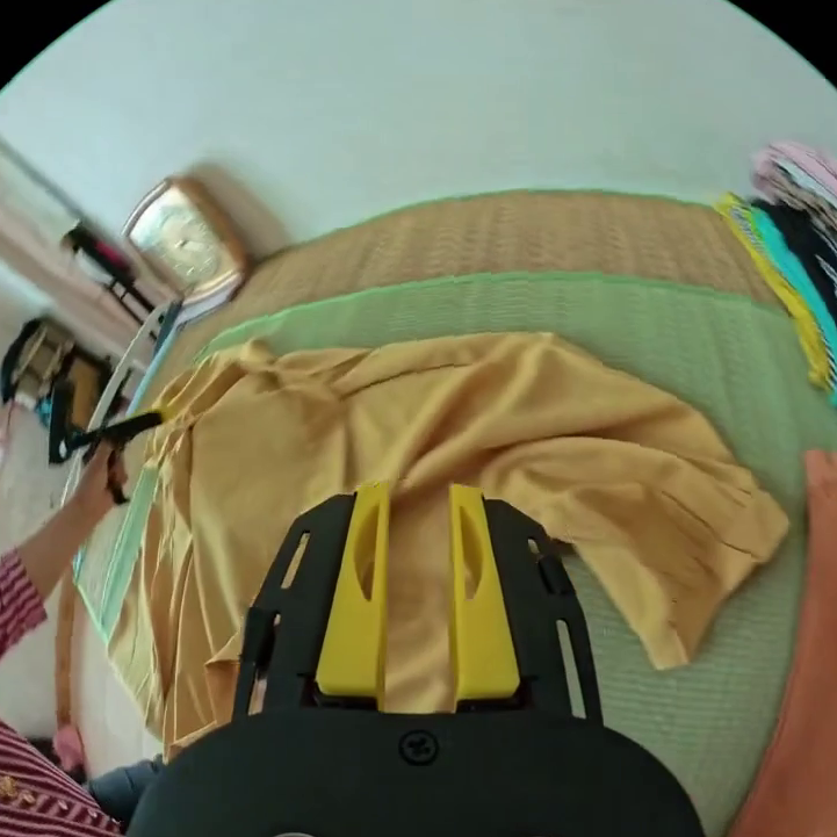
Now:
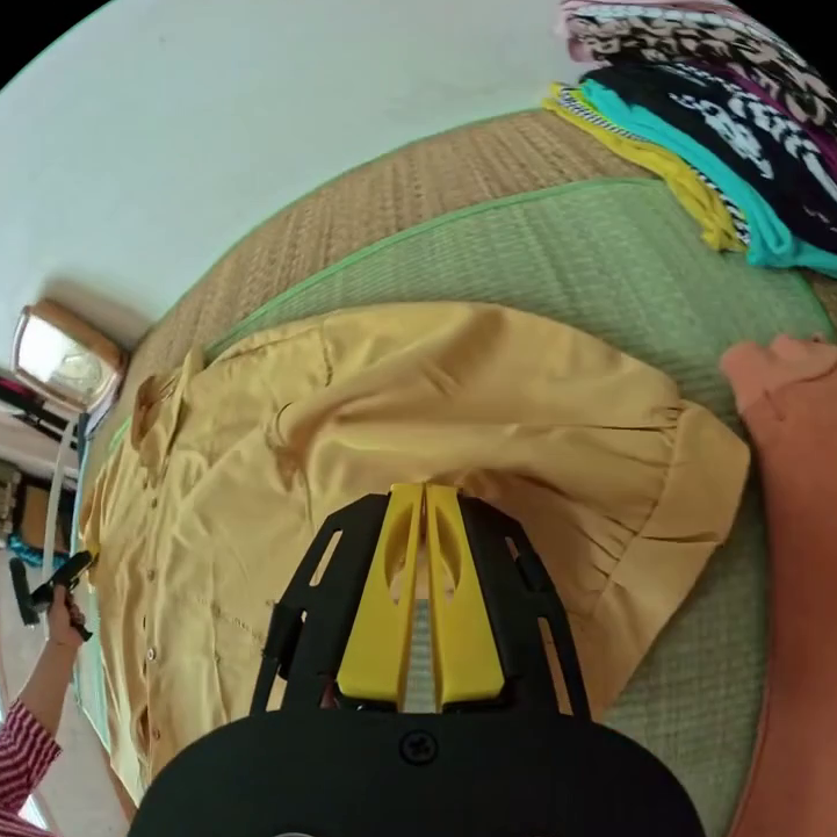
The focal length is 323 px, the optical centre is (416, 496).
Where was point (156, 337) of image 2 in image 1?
[295, 257]
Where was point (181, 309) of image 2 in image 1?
[339, 241]
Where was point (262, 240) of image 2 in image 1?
[454, 215]
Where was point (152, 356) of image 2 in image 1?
[292, 273]
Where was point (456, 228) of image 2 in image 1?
[653, 293]
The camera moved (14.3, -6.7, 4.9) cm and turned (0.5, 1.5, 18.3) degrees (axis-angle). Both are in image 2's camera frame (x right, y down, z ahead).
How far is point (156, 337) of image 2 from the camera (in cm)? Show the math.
Same point in image 1: (295, 257)
Lens distortion: too large to triangulate
Depth ≈ 52.7 cm
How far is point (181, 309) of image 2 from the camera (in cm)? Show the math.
Same point in image 1: (339, 241)
Lens distortion: too large to triangulate
Depth ≈ 48.1 cm
